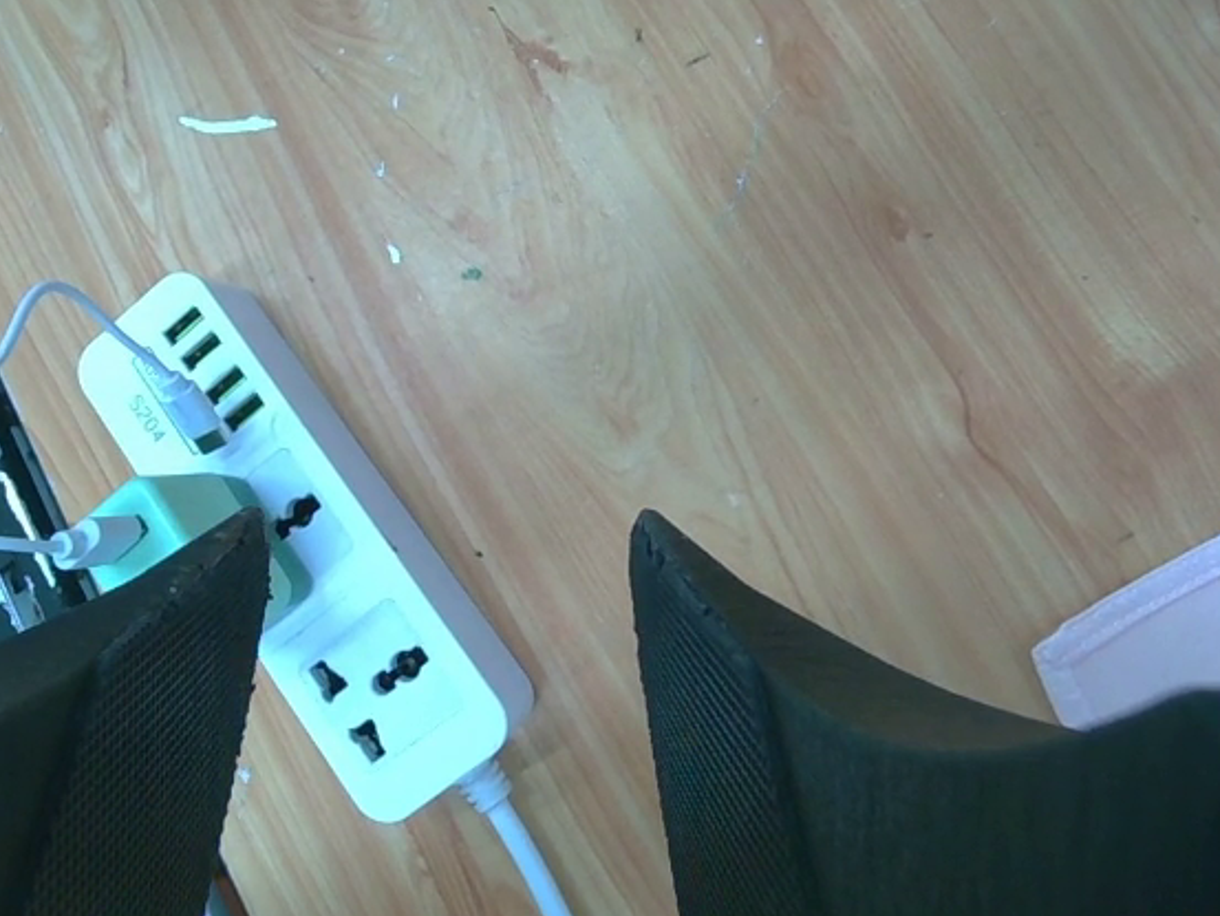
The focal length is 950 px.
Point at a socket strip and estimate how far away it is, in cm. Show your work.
Location: (393, 669)
Edge pixels: (132, 307), (465, 774)
Span in pixels = √((465 − 132)² + (774 − 307)²) = 574 px
Real span ≈ 15.7 cm
Distance from the camera = focal length × real span / span in pixels = 950 × 15.7 / 574 = 26.0 cm
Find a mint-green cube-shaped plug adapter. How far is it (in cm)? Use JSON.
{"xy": [186, 504], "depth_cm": 22.2}
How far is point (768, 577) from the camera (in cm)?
25.4
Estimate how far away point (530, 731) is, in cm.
26.7
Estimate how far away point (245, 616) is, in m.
0.13
